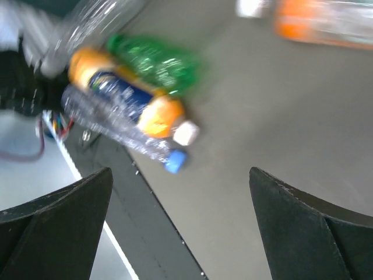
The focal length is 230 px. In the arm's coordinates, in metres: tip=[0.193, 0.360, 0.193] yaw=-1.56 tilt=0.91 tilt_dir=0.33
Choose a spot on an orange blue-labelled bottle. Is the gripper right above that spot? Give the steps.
Orange blue-labelled bottle: at (125, 96)
Where the gripper would land: (231, 153)
Offset right in the picture: about -0.132 m
Offset up in the picture: about 0.076 m
Picture right, in the arm's axes = (cos(yaw), sin(yaw)) = (cos(-1.56), sin(-1.56)) = (0.011, -1.000)
Picture up, in the arm's axes = (-sin(yaw), cos(yaw)) = (1.000, 0.011)
Move = offset right * picture right + offset up * picture up = -0.132 * (0.011, -1.000) + 0.076 * (1.000, 0.011) = (0.075, 0.133) m
New position = tip + move = (0.193, 0.360) + (0.075, 0.133) = (0.268, 0.493) m
Length of the move = sqrt(0.075^2 + 0.133^2) = 0.153 m
Lined up (within 0.02 m)? 0.153 >= 0.02, so no
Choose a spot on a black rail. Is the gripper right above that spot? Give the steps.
Black rail: at (146, 233)
Where the gripper would land: (231, 153)
Offset right in the picture: about -0.143 m
Offset up in the picture: about -0.139 m
Picture right, in the arm's axes = (cos(yaw), sin(yaw)) = (cos(-1.56), sin(-1.56)) = (0.011, -1.000)
Picture up, in the arm's axes = (-sin(yaw), cos(yaw)) = (1.000, 0.011)
Move = offset right * picture right + offset up * picture up = -0.143 * (0.011, -1.000) + (-0.139) * (1.000, 0.011) = (-0.141, 0.141) m
New position = tip + move = (0.193, 0.360) + (-0.141, 0.141) = (0.052, 0.501) m
Length of the move = sqrt((-0.141)^2 + 0.141^2) = 0.199 m
Lined up (within 0.02 m)? 0.199 >= 0.02, so no
